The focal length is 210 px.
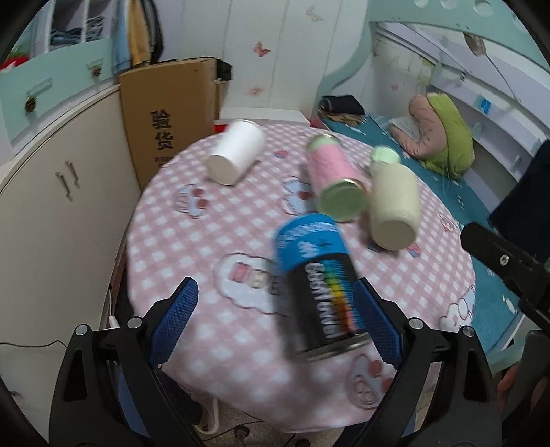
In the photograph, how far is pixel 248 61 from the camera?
122.3 centimetres

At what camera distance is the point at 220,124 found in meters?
1.219

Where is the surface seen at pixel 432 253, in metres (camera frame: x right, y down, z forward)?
(0.237, 0.049, 0.250)

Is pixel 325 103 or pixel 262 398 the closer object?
pixel 262 398

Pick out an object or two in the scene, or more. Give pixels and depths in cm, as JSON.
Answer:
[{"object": "pink canister", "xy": [335, 182], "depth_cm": 22.7}, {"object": "blue-and-black can", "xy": [317, 289], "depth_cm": 13.4}, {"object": "white paper cup", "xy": [235, 156], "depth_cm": 26.5}, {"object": "pale green bottle", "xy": [394, 203], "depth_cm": 21.3}]

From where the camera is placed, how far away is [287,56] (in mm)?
1227

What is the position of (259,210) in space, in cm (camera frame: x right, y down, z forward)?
(-2.0, -1.3, 26.6)

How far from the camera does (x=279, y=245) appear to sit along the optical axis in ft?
0.576

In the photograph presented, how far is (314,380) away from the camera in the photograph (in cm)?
13.7

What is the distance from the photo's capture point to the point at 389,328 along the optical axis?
0.224ft

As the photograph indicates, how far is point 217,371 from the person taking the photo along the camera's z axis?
133 millimetres

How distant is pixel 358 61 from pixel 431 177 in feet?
3.535

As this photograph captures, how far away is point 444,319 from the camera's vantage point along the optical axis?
17.6cm

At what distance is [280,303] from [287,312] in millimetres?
11

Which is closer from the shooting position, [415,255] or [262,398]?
[262,398]

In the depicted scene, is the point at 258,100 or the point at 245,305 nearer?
the point at 245,305

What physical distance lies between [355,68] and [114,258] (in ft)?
6.816

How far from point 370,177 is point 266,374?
35.9 cm
